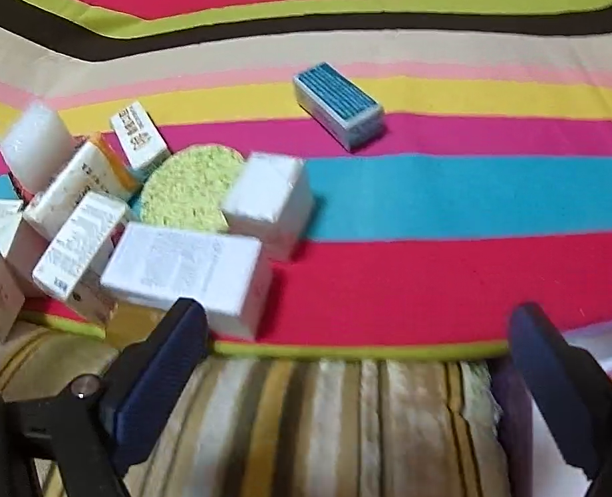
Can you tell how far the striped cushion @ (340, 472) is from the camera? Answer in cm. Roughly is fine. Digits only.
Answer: 15
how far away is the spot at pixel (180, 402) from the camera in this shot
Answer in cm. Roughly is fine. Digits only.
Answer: 17
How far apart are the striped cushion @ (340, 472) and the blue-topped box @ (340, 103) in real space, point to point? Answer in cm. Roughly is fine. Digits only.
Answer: 22
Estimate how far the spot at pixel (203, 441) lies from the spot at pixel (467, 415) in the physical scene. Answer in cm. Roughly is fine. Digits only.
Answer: 13
